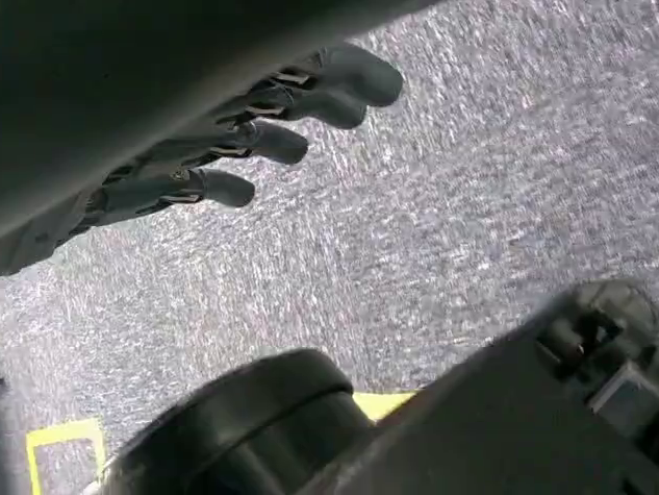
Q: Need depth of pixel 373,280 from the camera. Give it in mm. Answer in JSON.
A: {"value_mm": 524}
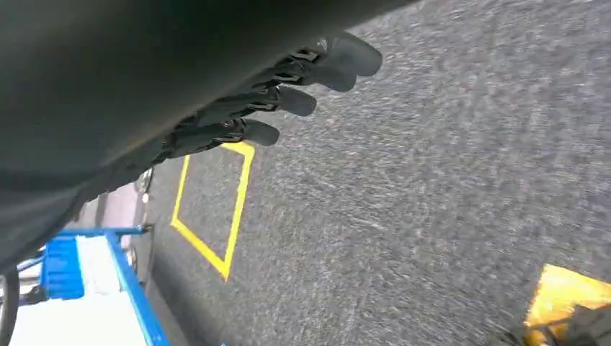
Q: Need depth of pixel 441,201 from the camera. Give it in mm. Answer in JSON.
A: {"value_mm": 424}
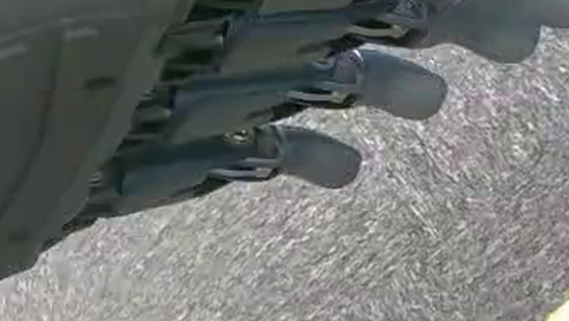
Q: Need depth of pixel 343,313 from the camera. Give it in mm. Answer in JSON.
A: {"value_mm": 578}
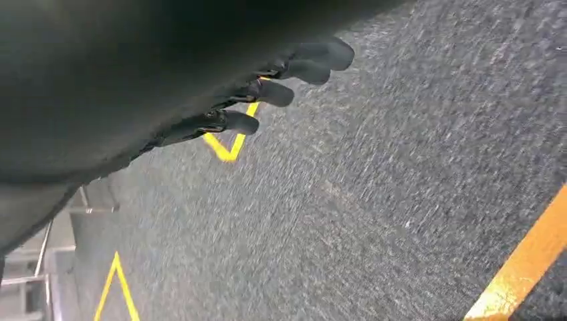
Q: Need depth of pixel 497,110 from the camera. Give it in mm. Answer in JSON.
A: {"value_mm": 356}
